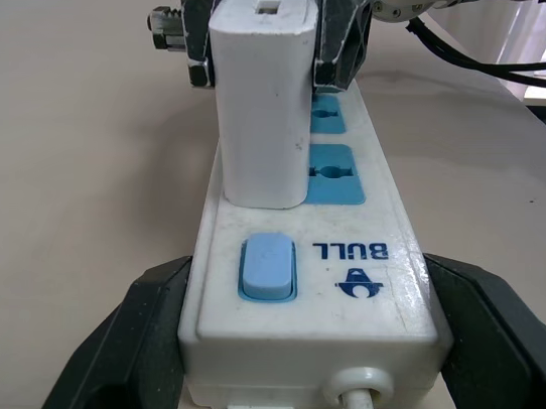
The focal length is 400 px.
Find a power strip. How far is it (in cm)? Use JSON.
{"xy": [312, 300], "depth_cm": 8.7}
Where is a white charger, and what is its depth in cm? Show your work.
Position in the image: (262, 109)
Edges: (217, 103), (310, 103)
Size in pixels = 310 - 217 = 93 px
Actual size ≈ 2.1 cm
Depth = focal length × actual size / size in pixels = 400 × 2.1 / 93 = 9.0 cm
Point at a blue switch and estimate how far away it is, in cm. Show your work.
Position in the image: (267, 267)
Edges: (240, 267), (294, 267)
Size in pixels = 294 - 240 = 54 px
Actual size ≈ 1.2 cm
Depth = focal length × actual size / size in pixels = 400 × 1.2 / 54 = 8.9 cm
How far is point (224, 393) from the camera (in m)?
0.093
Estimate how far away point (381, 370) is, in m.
0.085
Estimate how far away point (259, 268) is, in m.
0.088
